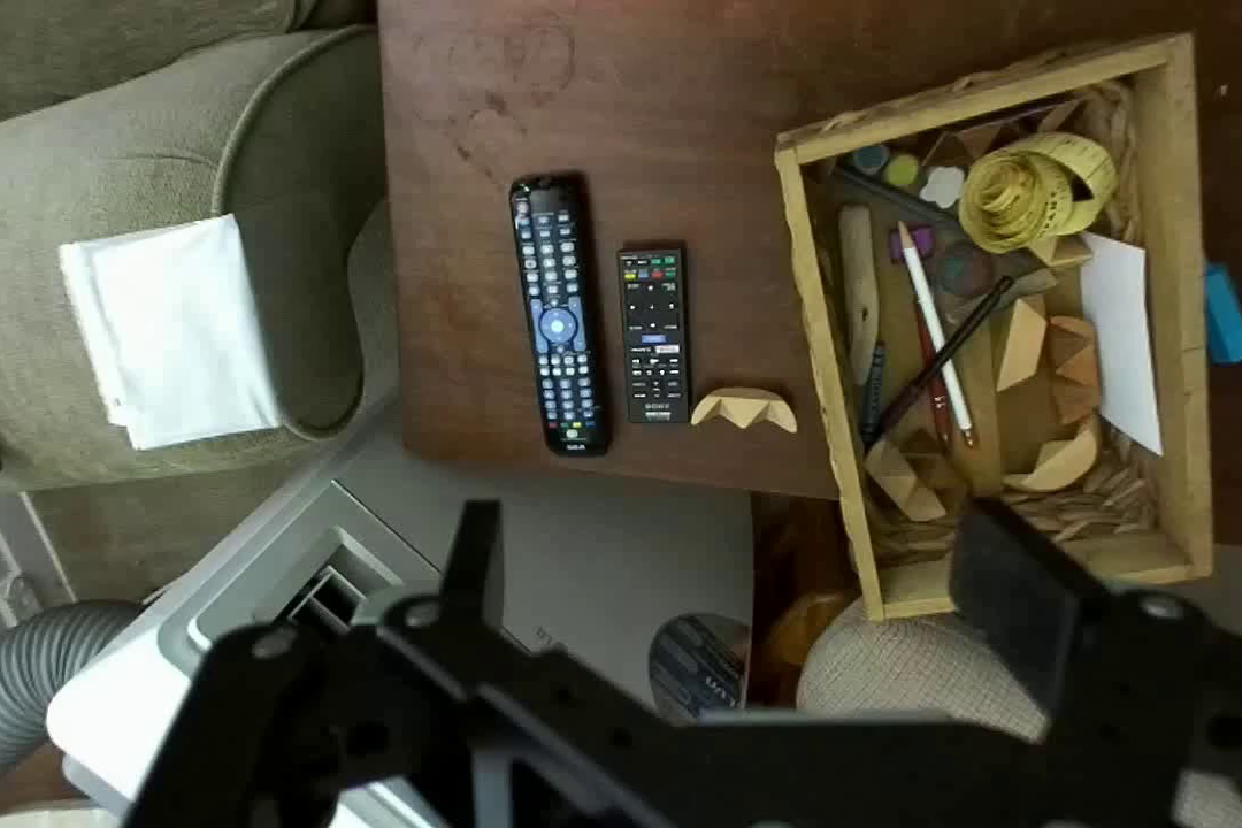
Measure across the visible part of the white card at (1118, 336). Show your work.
Actual size ≈ 12.7 cm
Edge pixels: (1110, 240), (1127, 434)
Apparent size = √((1127 - 1110)² + (434 - 240)²) = 195 px
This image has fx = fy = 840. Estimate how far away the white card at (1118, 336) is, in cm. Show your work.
Depth = focal length · actual size / apparent size = 840 · 12.7 / 195 = 54.7 cm
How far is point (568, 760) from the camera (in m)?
0.082
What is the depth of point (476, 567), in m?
0.130
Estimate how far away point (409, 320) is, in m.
0.664
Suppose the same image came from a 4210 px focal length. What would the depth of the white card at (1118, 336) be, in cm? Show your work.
Depth = focal length · actual size / apparent size = 4210 · 12.7 / 195 = 274.2 cm
